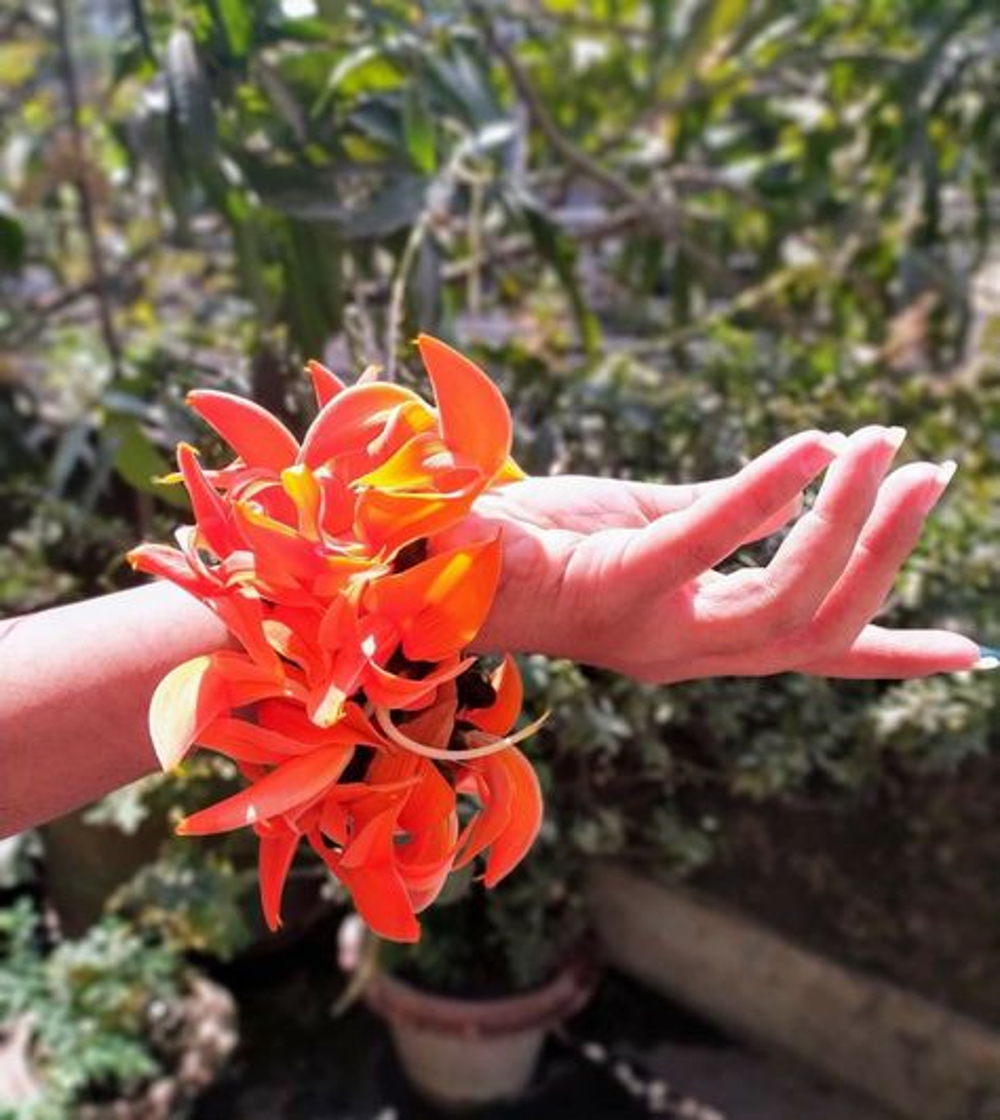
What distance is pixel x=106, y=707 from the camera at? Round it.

Estimated at 56 centimeters.

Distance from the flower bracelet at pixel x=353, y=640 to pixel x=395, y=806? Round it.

~6 centimeters

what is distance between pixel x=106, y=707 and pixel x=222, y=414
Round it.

Close to 10 centimeters.

